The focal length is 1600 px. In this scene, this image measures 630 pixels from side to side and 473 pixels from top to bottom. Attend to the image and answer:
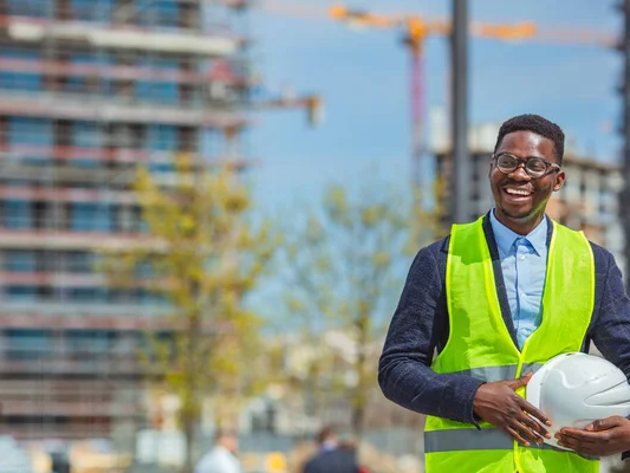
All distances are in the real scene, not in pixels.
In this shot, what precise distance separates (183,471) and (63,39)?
40811 millimetres

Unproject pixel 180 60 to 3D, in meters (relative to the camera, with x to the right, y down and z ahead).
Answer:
(-6.60, -8.60, 78.37)

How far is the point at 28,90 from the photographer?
245 feet

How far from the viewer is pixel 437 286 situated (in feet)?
11.7

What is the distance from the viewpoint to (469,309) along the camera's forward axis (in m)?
3.54

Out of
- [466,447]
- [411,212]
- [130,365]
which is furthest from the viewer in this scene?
[130,365]

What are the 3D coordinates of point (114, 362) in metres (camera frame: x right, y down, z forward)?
(-9.05, 5.67, 72.08)

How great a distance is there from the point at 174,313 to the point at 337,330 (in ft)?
19.4

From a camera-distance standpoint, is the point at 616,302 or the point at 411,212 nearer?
the point at 616,302

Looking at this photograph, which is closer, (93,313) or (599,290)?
(599,290)

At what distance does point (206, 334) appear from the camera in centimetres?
4378

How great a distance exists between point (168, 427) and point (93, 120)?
54.6 ft

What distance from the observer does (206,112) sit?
77.2 meters

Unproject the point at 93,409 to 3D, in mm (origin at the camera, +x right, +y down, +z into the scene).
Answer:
(-9884, 7744, 71587)

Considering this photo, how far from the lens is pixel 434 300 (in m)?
3.57

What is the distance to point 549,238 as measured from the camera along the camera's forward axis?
3.68 metres

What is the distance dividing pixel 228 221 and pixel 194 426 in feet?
18.2

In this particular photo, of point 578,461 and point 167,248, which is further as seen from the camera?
point 167,248

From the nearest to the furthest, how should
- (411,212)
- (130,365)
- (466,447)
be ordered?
(466,447) → (411,212) → (130,365)

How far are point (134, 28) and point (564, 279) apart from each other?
2926 inches

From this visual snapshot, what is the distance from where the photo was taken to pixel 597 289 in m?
3.62

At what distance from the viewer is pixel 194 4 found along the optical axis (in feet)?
259

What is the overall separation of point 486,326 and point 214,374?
39616 millimetres
